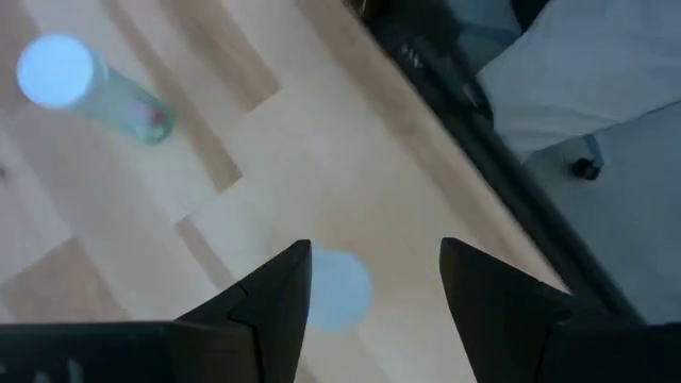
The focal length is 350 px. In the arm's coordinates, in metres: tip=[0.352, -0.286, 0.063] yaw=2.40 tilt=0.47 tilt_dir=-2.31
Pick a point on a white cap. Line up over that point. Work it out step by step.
White cap: pixel (57, 67)
Spot straight below the gripper: (365, 248)
Error right in the picture ≈ -0.108 m
Error up in the picture ≈ 0.065 m
Picture right, in the arm's axes = (cos(yaw), sin(yaw)) = (cos(2.40), sin(2.40)) = (-0.737, 0.675)
Picture up, in the arm's axes = (-sin(yaw), cos(yaw)) = (-0.675, -0.737)
Move = error right × picture right + error up × picture up = -0.108 × (-0.737, 0.675) + 0.065 × (-0.675, -0.737) = (0.036, -0.121) m
Target = tip + move = (0.352, -0.286) + (0.036, -0.121) = (0.388, -0.407) m
Length of the move = √(0.036² + (-0.121)²) = 0.126 m
Lined up already (within 0.02 m)? 0.126 ≥ 0.02, so no
